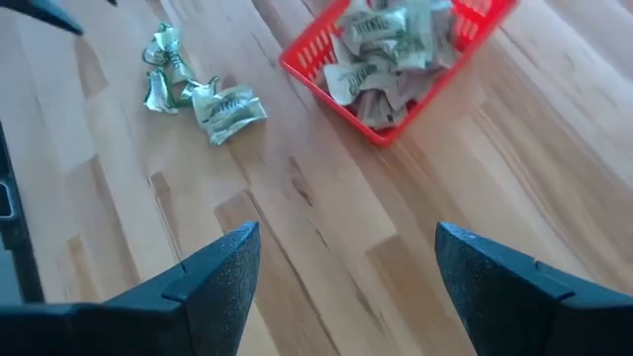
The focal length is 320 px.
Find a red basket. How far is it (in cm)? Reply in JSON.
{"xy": [309, 53], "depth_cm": 27.2}
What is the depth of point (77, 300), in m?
0.300
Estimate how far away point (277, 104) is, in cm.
31.2
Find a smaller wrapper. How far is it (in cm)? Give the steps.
Pixel: (159, 98)
Edge pixels: (145, 97), (170, 90)
Apparent size = sqrt((170 - 145)^2 + (97 - 90)^2) = 26 px
Real size: about 2.7 cm
Distance = focal length * real size / apparent size = 320 * 2.7 / 26 = 33.2 cm
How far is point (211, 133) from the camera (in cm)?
31.2
